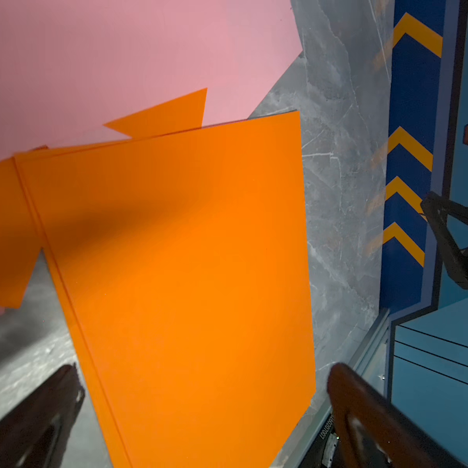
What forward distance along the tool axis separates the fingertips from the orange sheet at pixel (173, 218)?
7.2 cm
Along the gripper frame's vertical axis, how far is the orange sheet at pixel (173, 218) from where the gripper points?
Up: 2.7 cm
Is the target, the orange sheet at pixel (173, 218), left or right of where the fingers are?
Left
